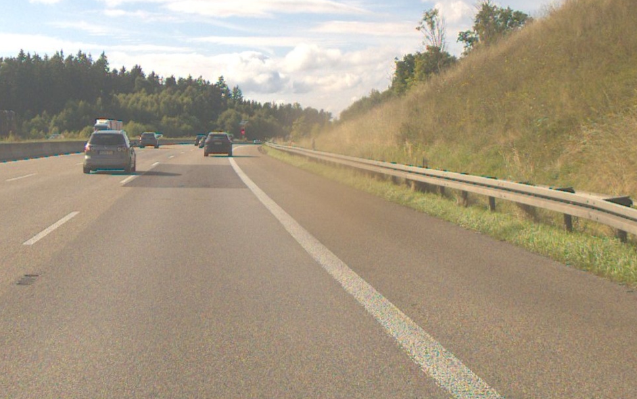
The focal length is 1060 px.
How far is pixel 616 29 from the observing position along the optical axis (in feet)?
114

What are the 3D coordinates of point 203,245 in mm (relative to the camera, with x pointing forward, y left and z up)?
(14552, 1580, -611)

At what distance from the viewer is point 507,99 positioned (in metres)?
36.4

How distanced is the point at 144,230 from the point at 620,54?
19320 millimetres

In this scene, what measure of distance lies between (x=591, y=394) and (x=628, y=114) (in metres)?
18.4

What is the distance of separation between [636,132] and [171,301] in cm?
1390

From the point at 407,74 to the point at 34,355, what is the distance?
63305mm

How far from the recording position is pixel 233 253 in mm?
13723

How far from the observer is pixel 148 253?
13.6m

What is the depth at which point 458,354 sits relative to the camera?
7760 mm

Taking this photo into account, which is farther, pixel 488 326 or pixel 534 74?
pixel 534 74

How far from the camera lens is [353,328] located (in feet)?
28.4

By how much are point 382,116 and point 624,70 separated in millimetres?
26403

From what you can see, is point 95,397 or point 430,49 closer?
point 95,397

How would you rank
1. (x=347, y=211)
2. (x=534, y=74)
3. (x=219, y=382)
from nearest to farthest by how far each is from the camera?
1. (x=219, y=382)
2. (x=347, y=211)
3. (x=534, y=74)

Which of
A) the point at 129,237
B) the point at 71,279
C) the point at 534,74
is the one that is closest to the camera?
the point at 71,279

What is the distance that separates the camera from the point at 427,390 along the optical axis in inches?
263

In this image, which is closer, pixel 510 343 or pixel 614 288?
pixel 510 343

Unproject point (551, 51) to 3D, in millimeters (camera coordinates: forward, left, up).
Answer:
(38330, -8223, 5034)

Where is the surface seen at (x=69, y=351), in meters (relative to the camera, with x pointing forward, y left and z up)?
(7.39, 1.74, -1.01)

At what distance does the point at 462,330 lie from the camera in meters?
8.69

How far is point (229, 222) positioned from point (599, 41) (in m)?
21.2

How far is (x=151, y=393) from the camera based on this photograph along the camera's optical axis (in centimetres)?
633
